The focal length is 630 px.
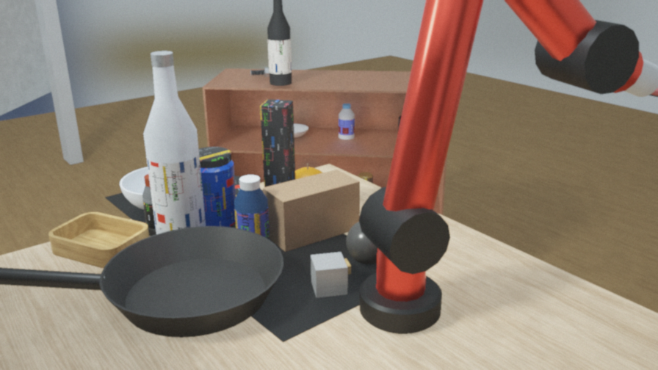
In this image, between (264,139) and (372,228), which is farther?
(264,139)

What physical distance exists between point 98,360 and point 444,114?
0.489 m

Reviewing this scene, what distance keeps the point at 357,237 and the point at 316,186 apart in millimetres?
131

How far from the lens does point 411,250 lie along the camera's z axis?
730 mm

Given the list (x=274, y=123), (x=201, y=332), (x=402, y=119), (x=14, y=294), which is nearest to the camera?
(x=402, y=119)

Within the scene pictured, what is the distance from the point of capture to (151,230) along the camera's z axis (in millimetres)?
1012

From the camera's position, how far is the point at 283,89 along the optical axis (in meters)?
2.064

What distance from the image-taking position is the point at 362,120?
237.3 centimetres

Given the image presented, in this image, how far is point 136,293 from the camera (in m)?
0.854

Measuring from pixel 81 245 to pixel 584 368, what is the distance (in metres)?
0.703

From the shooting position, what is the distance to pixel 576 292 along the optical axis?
2.807 ft

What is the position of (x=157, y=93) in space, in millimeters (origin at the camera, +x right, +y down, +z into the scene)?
(-243, -130, 888)

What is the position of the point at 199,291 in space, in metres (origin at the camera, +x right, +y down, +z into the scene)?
(-0.177, 0.145, 0.857)

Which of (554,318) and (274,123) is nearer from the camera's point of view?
(554,318)

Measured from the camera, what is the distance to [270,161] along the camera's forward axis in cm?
101.3

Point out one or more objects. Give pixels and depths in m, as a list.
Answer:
- jar (217, 186): 0.998 m
- box (312, 208): 0.968 m
- pan (178, 280): 0.885 m

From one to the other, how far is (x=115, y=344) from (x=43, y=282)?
0.133 metres

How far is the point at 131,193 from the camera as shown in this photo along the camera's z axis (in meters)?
1.058
